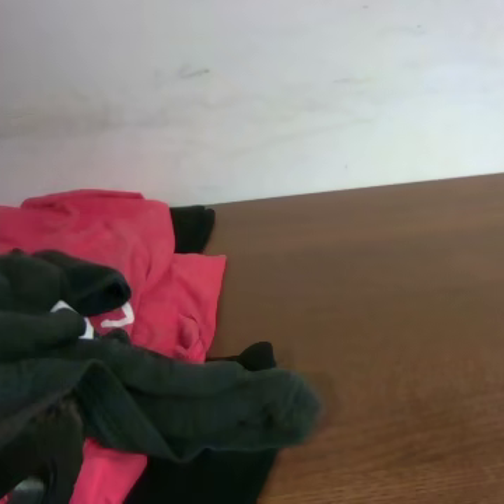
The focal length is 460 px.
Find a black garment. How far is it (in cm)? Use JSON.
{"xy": [193, 219], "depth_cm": 55.7}
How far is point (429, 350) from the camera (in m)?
0.35
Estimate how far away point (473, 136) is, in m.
0.62
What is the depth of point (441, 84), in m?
0.58
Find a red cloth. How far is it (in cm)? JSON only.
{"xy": [105, 226], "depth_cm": 52.0}
